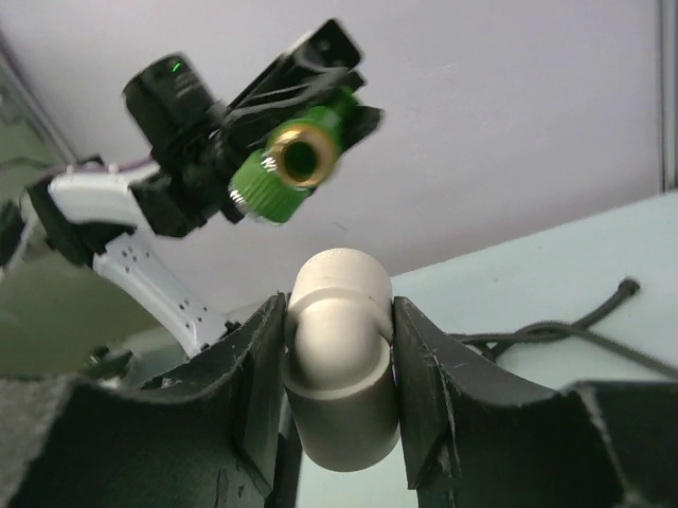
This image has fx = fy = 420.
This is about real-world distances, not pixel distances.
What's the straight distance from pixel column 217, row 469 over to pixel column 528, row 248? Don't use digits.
seventy-five centimetres

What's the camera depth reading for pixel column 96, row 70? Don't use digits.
seventy centimetres

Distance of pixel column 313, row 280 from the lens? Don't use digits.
fourteen centimetres

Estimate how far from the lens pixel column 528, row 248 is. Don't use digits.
seventy-three centimetres

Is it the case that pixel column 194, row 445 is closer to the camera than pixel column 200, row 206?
yes

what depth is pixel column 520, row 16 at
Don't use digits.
sixty-three centimetres

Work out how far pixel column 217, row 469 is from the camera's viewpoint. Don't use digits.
seven centimetres

